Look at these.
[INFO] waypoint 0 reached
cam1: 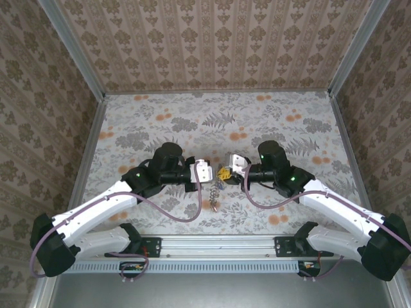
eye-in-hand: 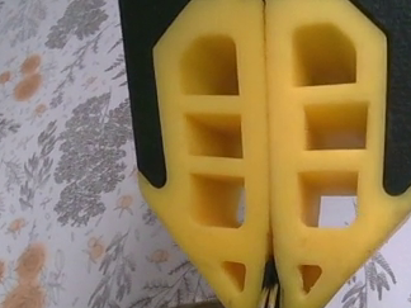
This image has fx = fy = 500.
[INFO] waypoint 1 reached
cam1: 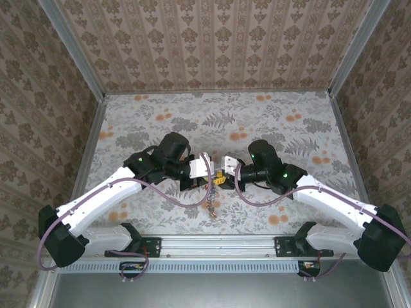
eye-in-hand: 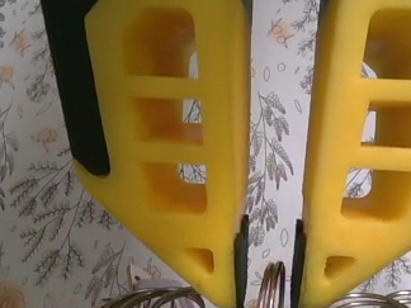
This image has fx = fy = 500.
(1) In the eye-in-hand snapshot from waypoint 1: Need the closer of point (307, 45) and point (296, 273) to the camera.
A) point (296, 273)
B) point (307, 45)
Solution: A
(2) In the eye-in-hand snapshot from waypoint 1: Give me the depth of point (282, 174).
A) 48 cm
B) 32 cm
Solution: B
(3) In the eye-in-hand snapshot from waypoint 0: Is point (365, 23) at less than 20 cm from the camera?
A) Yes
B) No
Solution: A
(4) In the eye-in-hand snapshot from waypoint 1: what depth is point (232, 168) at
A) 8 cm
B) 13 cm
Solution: A
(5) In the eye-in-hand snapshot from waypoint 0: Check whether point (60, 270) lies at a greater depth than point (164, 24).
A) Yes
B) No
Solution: A
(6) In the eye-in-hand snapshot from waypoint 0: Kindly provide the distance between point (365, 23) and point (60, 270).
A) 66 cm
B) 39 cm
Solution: B
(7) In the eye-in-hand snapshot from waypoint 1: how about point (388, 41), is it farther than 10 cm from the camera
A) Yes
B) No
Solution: B
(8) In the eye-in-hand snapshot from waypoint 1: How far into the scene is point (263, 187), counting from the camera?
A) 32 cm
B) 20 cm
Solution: A
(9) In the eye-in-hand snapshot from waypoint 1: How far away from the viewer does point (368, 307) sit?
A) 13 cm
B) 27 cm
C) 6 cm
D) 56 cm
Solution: B
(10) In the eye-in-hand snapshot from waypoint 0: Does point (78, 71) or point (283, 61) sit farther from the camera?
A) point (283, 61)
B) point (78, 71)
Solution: B
